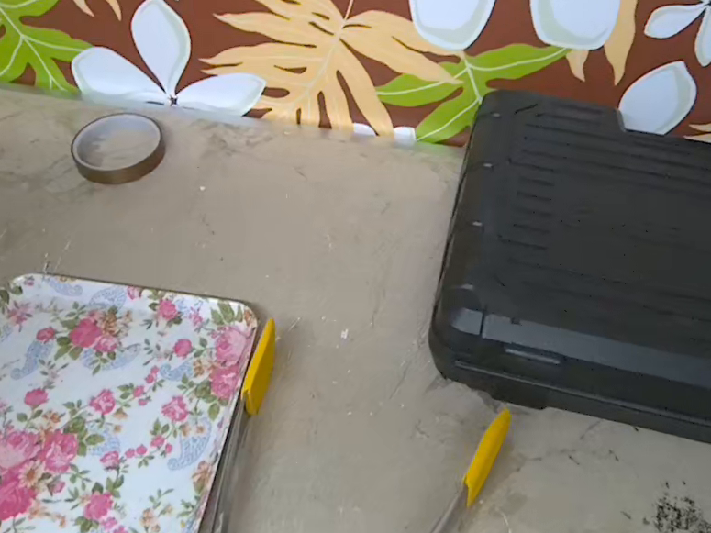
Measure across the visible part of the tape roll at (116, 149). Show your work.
Actual size ≈ 9.2 cm
Opposite edges: (72, 160), (165, 137)
Size in the image = sqrt((165 - 72)^2 + (160 - 137)^2) = 96 px
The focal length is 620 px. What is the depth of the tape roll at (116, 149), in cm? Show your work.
Depth = focal length * actual size / size in the image = 620 * 9.2 / 96 = 59.4 cm
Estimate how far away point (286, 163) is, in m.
0.62
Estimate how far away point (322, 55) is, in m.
0.63
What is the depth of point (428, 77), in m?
0.62
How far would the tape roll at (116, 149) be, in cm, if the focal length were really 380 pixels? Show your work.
Depth = focal length * actual size / size in the image = 380 * 9.2 / 96 = 36.4 cm
